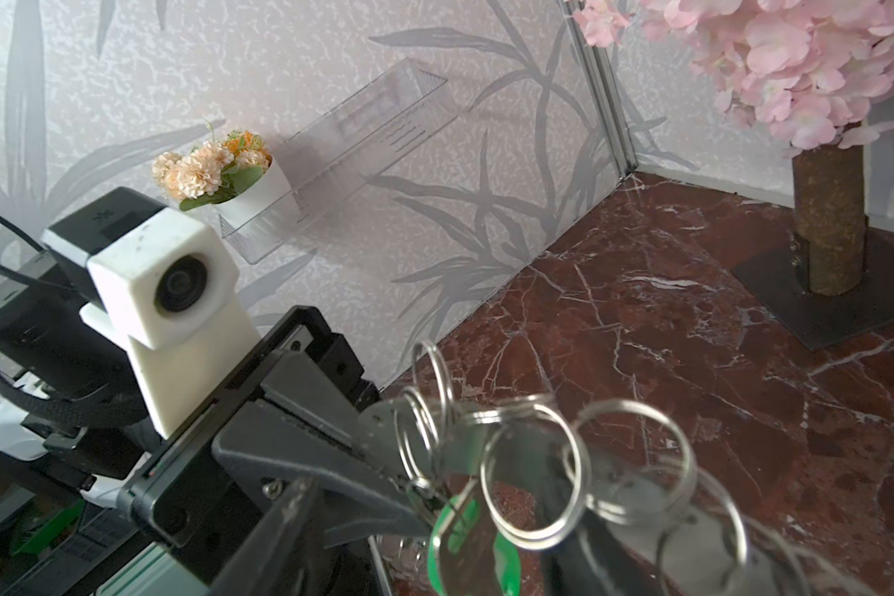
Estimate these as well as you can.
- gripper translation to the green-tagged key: 0.4 inches right, then 0.6 inches down, then 0.1 inches back
